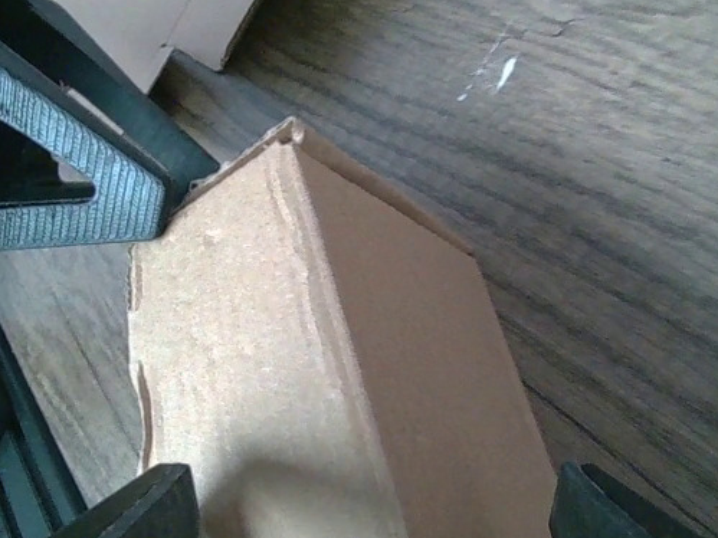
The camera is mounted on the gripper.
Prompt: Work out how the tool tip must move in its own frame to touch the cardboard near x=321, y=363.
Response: 0.4 inches to the left, then 0.8 inches up, then 0.4 inches forward

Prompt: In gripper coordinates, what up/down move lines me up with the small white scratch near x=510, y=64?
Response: 2.4 inches up

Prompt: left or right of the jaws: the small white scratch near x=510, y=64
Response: right

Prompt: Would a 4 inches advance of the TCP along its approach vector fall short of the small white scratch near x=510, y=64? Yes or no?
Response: yes

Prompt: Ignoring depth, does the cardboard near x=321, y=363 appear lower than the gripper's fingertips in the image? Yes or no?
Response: no

